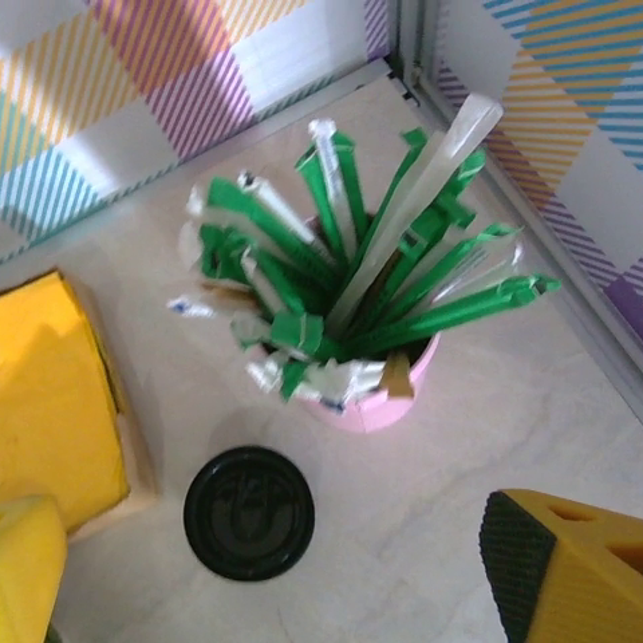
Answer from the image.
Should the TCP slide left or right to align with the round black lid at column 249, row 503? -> left
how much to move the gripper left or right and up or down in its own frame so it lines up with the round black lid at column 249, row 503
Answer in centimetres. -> left: 1.4cm, then down: 20.9cm
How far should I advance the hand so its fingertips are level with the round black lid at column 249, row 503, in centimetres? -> around 21.3cm
